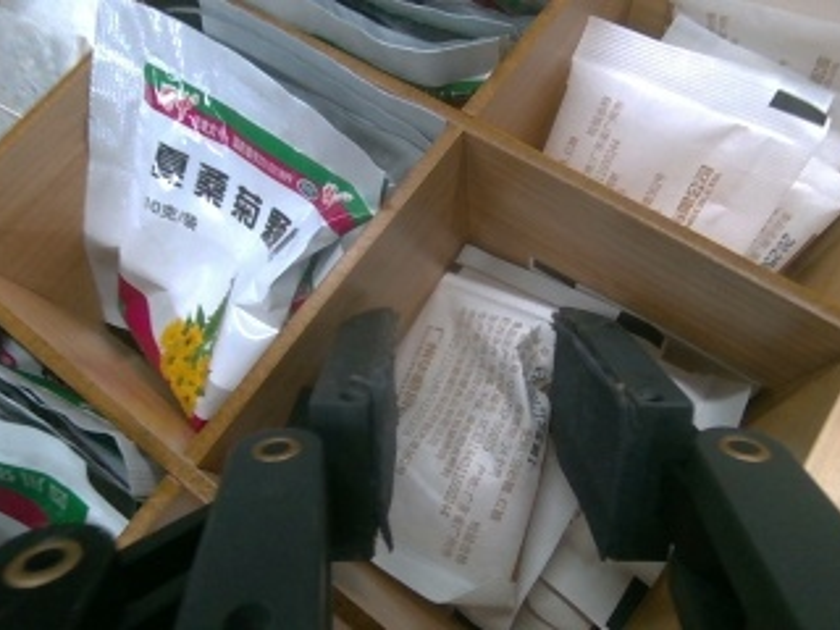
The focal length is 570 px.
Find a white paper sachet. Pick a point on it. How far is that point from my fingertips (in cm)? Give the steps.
Where the fingertips would meet: at (466, 348), depth ≈ 11.2 cm
White paper sachet: at (683, 127), depth ≈ 11.2 cm
Forward = object depth − fingertip depth = 11.2 − 11.2 = 0.0 cm
Right of the fingertips ≈ 4.3 cm
Down from the fingertips ≈ -4.3 cm
Total distance = √(forward² + right² + down²) = √(0.0² + 4.3² + (-4.3)²) = 6.1 cm
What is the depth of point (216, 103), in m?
0.105
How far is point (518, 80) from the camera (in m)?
0.102
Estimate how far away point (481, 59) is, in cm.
9.7
